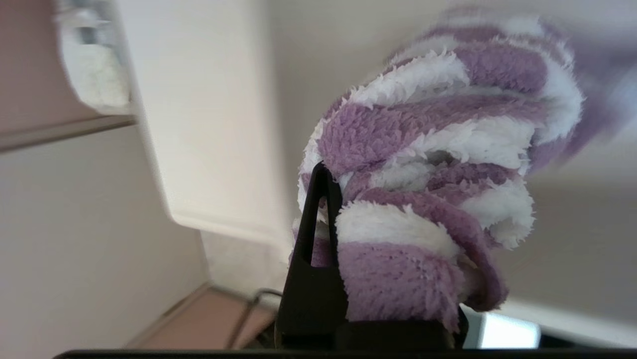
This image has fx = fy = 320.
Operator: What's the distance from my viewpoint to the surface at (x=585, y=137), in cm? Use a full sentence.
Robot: From where the picture was taken, the surface at (x=585, y=137) is about 23.0 centimetres away.
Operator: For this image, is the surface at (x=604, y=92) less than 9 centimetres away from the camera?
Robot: No
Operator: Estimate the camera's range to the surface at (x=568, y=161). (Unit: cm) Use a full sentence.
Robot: The surface at (x=568, y=161) sits 23.8 centimetres from the camera.
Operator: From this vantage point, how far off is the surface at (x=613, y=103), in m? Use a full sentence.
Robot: From where the picture was taken, the surface at (x=613, y=103) is about 0.218 metres away.
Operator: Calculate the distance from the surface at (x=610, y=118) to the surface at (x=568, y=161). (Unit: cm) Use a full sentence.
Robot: In the real scene, the surface at (x=610, y=118) and the surface at (x=568, y=161) are separated by 3.7 centimetres, point to point.
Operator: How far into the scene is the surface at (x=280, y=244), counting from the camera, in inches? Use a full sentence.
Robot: From the lens, the surface at (x=280, y=244) is about 13.8 inches away.
